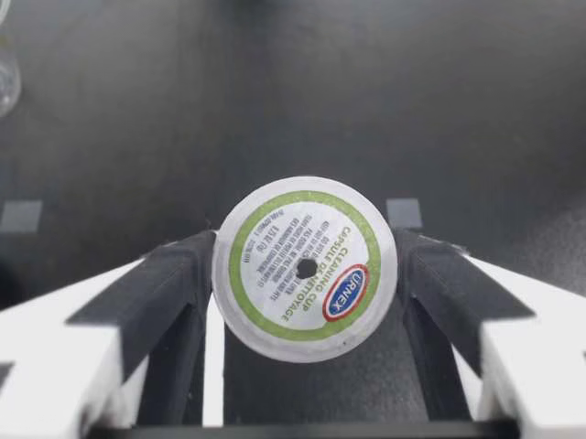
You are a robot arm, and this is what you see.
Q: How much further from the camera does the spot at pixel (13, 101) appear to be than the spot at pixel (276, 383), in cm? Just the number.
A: 6.3
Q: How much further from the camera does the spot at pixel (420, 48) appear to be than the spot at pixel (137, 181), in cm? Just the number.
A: 5.9
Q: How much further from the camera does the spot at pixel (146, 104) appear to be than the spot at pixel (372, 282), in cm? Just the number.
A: 24.0
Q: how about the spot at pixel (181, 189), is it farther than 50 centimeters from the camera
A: nope
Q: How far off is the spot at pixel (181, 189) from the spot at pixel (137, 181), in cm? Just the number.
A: 2.6
